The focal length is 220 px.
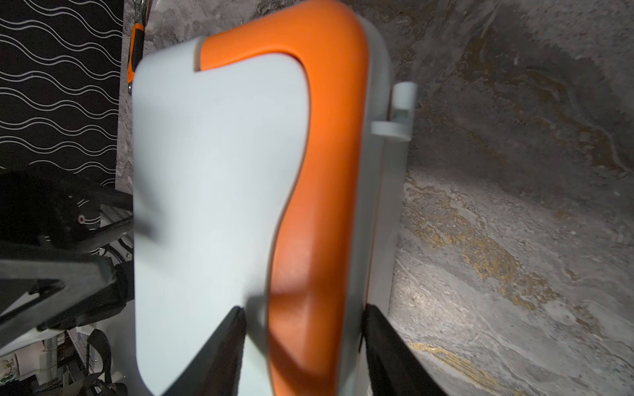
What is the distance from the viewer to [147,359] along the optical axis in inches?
5.86

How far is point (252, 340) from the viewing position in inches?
3.78

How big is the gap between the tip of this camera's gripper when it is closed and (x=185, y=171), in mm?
88

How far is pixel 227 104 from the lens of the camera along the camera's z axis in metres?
0.092

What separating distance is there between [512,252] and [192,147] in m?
0.228

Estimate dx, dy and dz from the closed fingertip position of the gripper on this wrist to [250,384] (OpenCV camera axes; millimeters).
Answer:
(-25, 27, 2)

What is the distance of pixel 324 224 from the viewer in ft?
0.257

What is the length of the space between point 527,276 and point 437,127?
4.89 inches

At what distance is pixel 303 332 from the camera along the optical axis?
0.272 feet

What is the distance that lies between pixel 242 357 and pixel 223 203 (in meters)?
0.060

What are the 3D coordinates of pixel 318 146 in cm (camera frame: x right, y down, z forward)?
(0.4, -1.5, 7.6)

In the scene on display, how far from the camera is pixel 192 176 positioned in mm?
107

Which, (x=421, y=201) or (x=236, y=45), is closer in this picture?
(x=236, y=45)

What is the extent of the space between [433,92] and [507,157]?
7.3 cm

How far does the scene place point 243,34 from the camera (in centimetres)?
8.8

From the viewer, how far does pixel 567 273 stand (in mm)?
154

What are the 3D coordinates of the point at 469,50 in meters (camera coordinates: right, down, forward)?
(0.127, -0.105, 0.173)

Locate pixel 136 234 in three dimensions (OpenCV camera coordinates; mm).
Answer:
(-113, 25, 146)

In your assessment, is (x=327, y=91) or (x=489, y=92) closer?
(x=327, y=91)

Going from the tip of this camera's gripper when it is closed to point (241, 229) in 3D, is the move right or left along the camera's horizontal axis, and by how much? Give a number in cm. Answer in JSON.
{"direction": "left", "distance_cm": 2.9}

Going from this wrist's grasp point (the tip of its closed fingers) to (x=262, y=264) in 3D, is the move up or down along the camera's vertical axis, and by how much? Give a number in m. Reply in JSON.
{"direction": "up", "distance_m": 0.024}

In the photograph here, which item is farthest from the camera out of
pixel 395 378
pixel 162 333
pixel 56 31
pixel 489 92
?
pixel 56 31

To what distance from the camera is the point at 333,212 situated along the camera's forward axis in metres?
0.078

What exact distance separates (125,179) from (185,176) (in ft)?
1.636

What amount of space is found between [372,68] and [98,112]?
683mm

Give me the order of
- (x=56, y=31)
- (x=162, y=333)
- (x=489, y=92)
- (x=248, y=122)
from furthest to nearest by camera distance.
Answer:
(x=56, y=31) > (x=489, y=92) > (x=162, y=333) > (x=248, y=122)
